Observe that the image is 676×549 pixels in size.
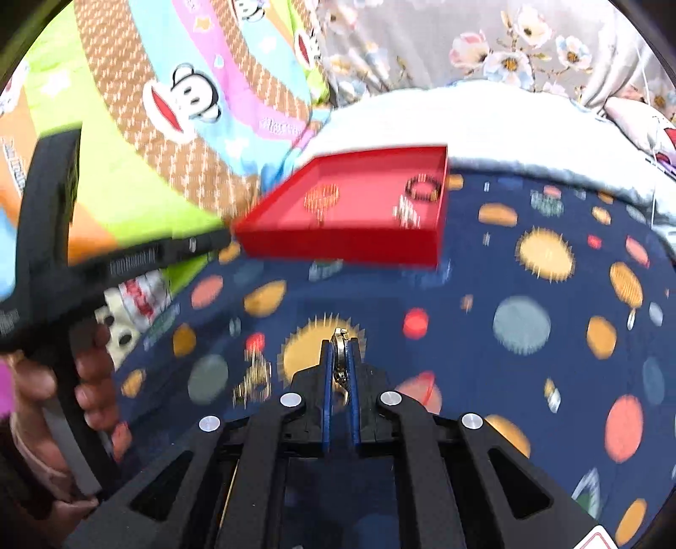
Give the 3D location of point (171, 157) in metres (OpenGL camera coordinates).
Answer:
(-0.311, 0.236, -0.369)

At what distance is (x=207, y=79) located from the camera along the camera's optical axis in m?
0.415

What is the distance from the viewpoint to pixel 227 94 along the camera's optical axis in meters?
0.480

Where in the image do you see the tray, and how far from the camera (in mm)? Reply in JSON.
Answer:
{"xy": [338, 249], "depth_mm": 260}

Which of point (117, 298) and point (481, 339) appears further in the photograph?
point (117, 298)

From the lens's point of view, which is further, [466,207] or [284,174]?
[284,174]

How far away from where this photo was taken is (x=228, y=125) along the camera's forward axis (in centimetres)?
49.0

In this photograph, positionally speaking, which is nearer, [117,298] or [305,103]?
[117,298]

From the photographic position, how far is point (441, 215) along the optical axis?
0.233m

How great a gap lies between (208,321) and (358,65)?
3.934ft

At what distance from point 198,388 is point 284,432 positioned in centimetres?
18.3

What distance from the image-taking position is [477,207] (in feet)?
0.938

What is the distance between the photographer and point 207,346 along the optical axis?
0.237 m

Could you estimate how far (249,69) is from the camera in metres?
0.529

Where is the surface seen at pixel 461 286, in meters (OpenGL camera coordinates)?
(0.105, -0.001, -0.208)

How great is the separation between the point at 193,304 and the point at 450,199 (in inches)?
14.05

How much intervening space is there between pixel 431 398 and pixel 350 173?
398 millimetres

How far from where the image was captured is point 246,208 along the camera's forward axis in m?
0.433
